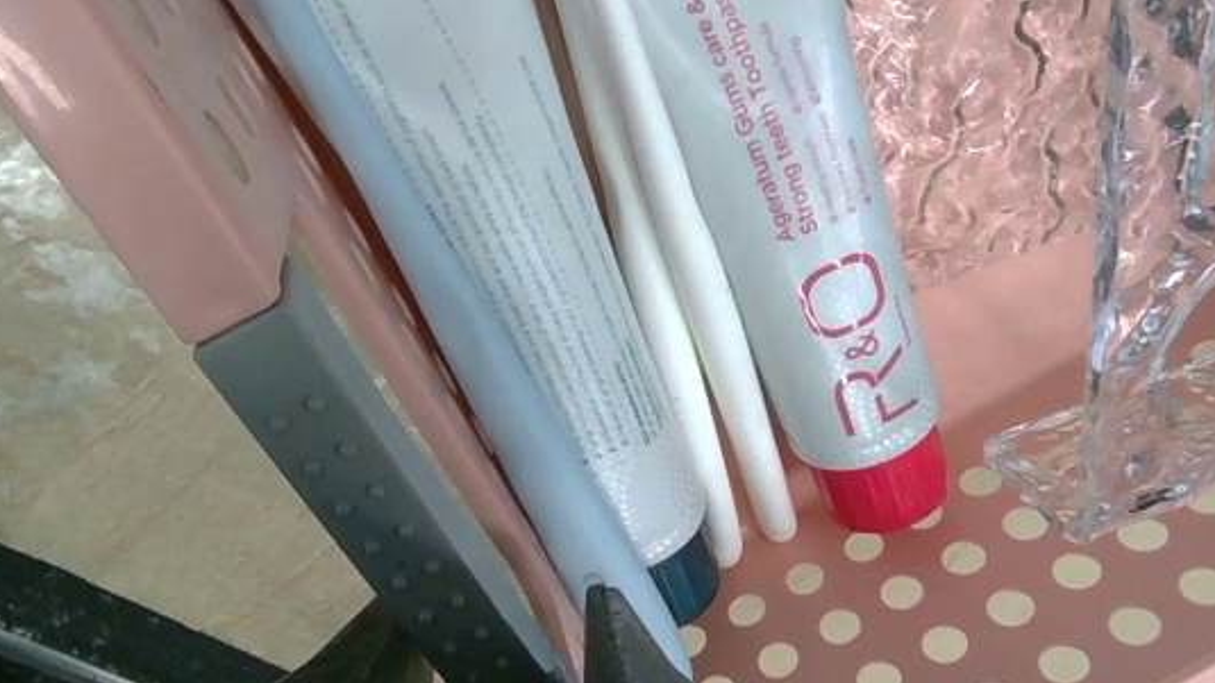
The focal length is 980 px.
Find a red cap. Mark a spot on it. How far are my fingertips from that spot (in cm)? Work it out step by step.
Where the fingertips would meet: pixel (511, 600), depth ≈ 14.8 cm
Red cap: pixel (884, 495), depth ≈ 20.6 cm
Forward = object depth - fingertip depth = 20.6 - 14.8 = 5.8 cm
Right of the fingertips ≈ 7.5 cm
Down from the fingertips ≈ -1.2 cm
Distance = sqrt(forward^2 + right^2 + down^2) = sqrt(5.8^2 + 7.5^2 + (-1.2)^2) = 9.6 cm
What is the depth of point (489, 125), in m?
0.16
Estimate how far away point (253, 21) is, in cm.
13.8
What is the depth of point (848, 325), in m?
0.18
